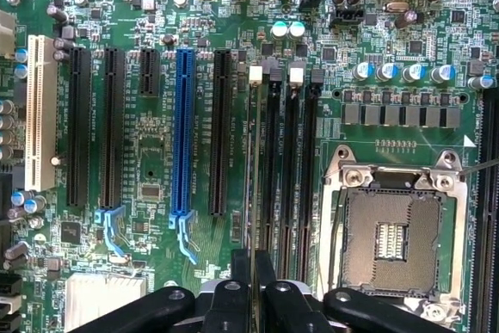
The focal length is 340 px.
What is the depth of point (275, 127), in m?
0.186
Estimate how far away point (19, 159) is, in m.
0.200
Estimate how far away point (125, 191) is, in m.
0.197
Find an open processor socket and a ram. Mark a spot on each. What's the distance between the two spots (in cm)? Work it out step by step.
Open processor socket: at (396, 240), depth ≈ 18.4 cm
Ram: at (253, 180), depth ≈ 18.8 cm
Offset across the image ≈ 8.5 cm
Depth offset = 18.8 − 18.4 = 0.4 cm
Distance = √(offset across the image² + depth offset²) = √(8.5² + 0.4²) = 8.5 cm
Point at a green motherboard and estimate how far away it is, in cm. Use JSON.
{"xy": [154, 154], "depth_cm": 19.5}
